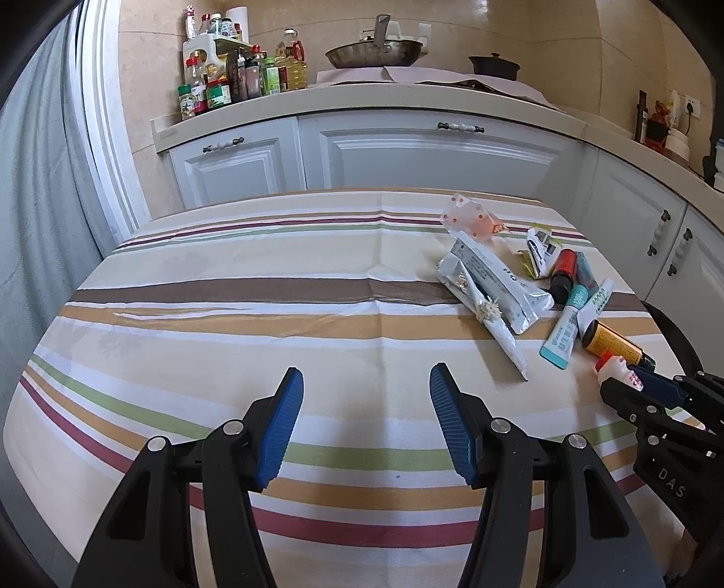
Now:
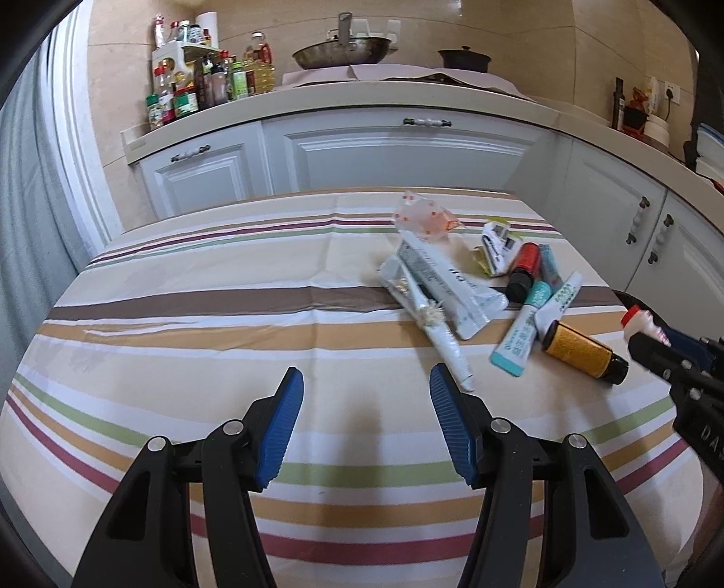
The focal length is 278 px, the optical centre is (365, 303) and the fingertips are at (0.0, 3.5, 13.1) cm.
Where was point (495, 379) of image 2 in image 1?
[545, 371]
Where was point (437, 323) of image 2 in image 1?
[496, 318]
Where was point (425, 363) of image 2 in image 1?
[484, 354]
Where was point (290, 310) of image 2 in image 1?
[351, 301]
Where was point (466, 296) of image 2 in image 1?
[519, 294]
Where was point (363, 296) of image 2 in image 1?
[421, 290]
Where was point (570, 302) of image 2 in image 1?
[604, 305]
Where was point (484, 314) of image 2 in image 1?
[534, 311]
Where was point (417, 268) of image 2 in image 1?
[472, 267]
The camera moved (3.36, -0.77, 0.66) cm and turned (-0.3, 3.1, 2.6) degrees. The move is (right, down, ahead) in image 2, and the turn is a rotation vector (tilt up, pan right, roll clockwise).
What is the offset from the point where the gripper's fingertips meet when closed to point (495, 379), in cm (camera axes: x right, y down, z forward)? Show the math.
Match in image 1: (545, 371)
Lens distortion: too large to triangulate
Estimated depth: about 15.2 cm
Right of the camera: about 7.9 cm
Down from the camera: about 4.6 cm
From the fingertips = (right, down, depth) - fingertips = (7.9, 4.6, 15.2) - (0.0, 3.5, 13.1) = (7.9, 1.1, 2.1) cm
If I closed now, would that point be between the fingertips? no
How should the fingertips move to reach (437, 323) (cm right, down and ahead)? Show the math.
Match in image 1: (496, 318)
Lens distortion: too large to triangulate
Estimated depth: about 17.1 cm
Right of the camera: about 4.6 cm
Down from the camera: about 1.3 cm
From the fingertips = (right, down, depth) - fingertips = (4.6, 1.3, 17.1) - (0.0, 3.5, 13.1) = (4.6, -2.2, 4.0) cm
If I closed now, would that point be between the fingertips? no
